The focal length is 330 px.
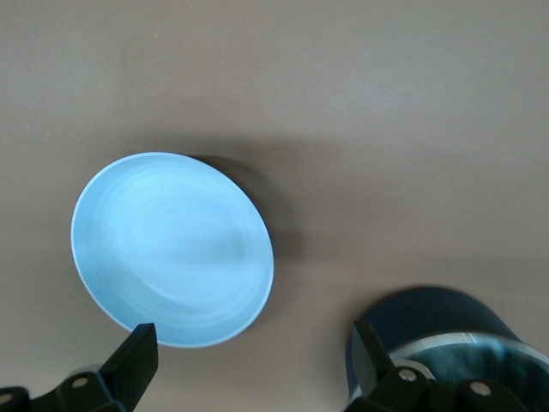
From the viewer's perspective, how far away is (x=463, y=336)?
23.5 cm

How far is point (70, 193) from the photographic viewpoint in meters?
0.33

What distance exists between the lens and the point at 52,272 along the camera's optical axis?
1.177ft

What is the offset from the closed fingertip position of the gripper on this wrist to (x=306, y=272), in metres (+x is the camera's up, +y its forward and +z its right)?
(-0.003, 0.157, 0.040)

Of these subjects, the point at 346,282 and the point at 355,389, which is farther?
the point at 346,282

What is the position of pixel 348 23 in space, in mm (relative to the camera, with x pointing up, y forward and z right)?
(146, 262, 57)

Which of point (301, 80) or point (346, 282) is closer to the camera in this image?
point (301, 80)

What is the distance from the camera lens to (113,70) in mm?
296

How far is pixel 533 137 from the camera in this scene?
265 millimetres

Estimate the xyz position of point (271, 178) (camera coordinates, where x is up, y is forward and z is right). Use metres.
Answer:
(0.026, 0.302, -0.005)

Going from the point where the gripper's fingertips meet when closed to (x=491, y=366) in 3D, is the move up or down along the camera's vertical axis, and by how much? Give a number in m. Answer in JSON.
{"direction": "down", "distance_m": 0.055}

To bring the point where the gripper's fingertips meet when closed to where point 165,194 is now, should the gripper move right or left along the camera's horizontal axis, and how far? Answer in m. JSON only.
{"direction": "left", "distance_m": 0.095}

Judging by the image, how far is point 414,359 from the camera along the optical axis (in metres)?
0.23

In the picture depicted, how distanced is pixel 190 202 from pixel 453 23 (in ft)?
0.87

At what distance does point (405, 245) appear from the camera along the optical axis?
0.30 meters

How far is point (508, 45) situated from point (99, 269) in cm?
41.1

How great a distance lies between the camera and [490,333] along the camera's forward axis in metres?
0.24

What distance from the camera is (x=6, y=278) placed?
1.206 feet

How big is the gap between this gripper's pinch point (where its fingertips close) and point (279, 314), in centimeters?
17.9

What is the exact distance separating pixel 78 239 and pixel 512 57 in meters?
0.41

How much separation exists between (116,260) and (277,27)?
0.884ft

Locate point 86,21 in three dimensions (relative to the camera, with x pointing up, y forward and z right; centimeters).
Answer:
(16.3, 28.8, -16.7)

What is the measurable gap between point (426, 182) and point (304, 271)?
0.14 m

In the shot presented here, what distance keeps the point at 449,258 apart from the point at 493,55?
0.17 m

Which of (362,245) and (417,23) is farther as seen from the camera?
(362,245)
